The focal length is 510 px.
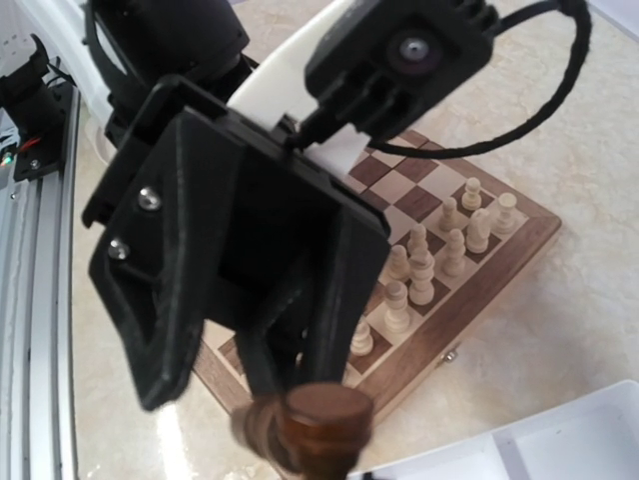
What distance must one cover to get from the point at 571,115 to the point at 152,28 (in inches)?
17.51

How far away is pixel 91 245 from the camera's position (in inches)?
19.22

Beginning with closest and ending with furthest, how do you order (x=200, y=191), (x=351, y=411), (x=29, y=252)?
(x=351, y=411) < (x=200, y=191) < (x=29, y=252)

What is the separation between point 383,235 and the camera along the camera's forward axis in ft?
0.568

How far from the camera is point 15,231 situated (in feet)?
1.710

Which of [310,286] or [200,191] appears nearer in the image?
[200,191]

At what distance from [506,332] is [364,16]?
29.7 cm

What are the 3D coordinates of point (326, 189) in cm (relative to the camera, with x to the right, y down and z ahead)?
(0.4, -1.7, 16.9)

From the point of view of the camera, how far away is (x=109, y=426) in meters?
0.368

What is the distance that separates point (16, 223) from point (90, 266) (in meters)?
0.456

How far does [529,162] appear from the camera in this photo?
1.508 ft

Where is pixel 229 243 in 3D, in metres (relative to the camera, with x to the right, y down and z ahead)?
(-0.029, 0.001, 0.170)

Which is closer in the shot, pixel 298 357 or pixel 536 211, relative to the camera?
pixel 298 357

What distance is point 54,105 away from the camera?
2.018 ft

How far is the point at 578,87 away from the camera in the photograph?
515 mm

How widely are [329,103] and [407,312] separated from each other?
238 mm

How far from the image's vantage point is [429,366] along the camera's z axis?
0.340 metres

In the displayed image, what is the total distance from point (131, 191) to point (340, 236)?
2.58 inches

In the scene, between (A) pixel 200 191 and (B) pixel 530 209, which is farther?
(B) pixel 530 209

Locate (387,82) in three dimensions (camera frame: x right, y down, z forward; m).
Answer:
(0.021, -0.045, 0.143)

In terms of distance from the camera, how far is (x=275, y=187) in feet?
0.526

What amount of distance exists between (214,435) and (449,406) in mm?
169

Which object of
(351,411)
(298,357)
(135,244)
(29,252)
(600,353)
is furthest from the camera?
(29,252)
